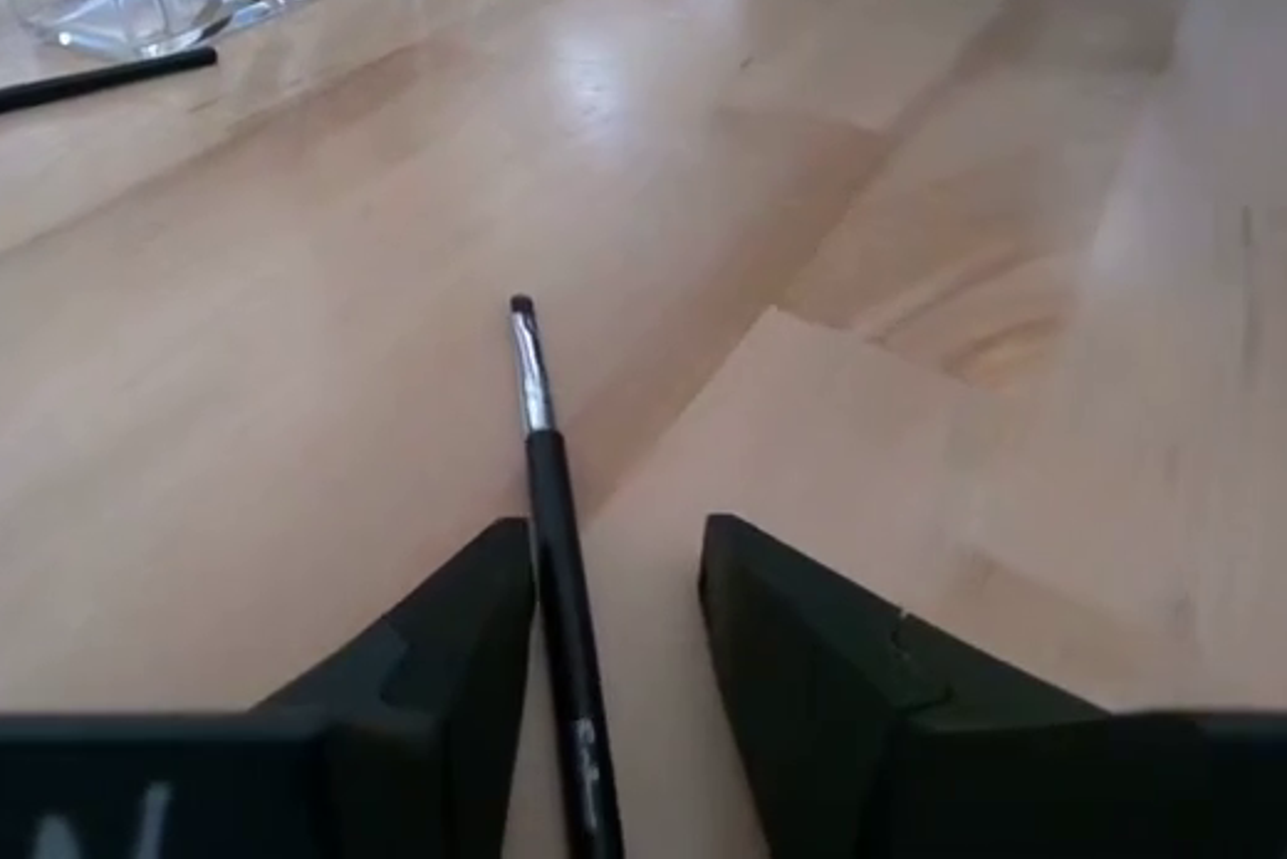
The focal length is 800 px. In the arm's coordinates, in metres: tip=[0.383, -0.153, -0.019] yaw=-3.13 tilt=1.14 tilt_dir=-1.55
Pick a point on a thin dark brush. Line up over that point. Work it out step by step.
Thin dark brush: pixel (545, 503)
Where the gripper would land: (619, 564)
Error right in the picture ≈ -0.010 m
Error up in the picture ≈ 0.008 m
Picture right, in the arm's axes = (cos(yaw), sin(yaw)) = (cos(-3.13), sin(-3.13)) = (-1.000, -0.012)
Picture up, in the arm's axes = (-sin(yaw), cos(yaw)) = (0.012, -1.000)
Move = error right × picture right + error up × picture up = -0.010 × (-1.000, -0.012) + 0.008 × (0.012, -1.000) = (0.010, -0.008) m
New position = tip + move = (0.383, -0.153) + (0.010, -0.008) = (0.393, -0.161) m
Length of the move = √(0.010² + (-0.008)²) = 0.013 m
Lined up before moving (within 0.02 m)? 0.013 < 0.02, so yes
